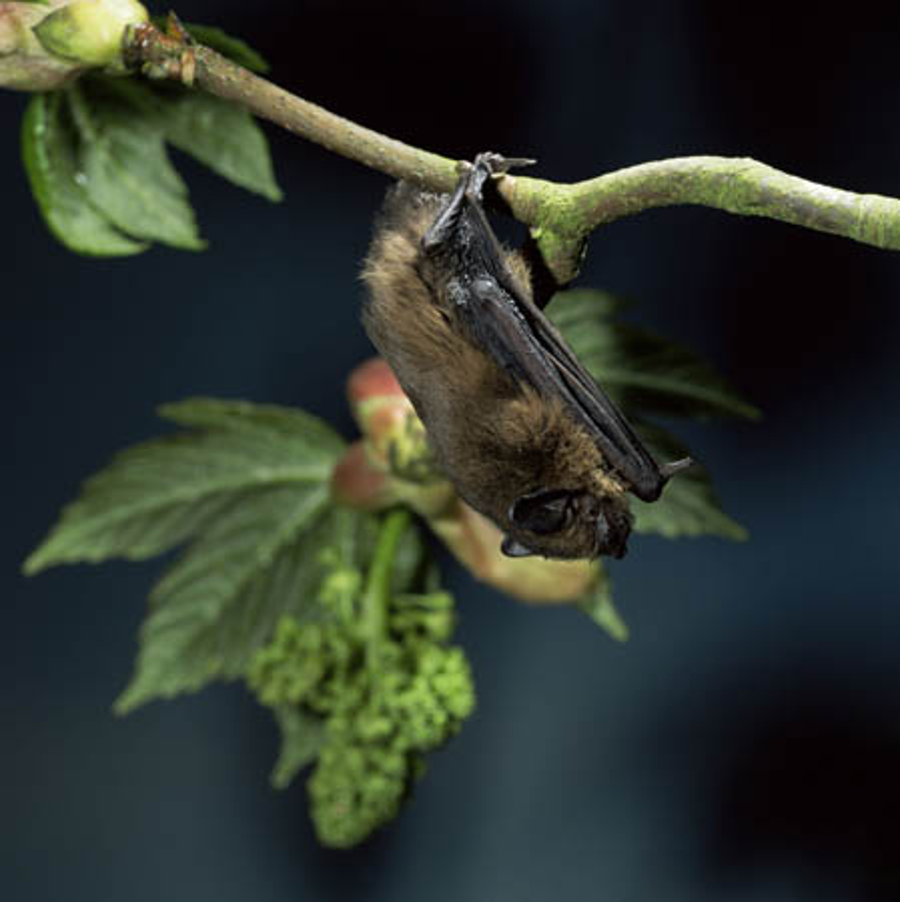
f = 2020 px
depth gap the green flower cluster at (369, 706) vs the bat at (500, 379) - 0.05 m
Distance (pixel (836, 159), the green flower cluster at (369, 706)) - 0.10 m
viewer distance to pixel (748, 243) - 0.29 m
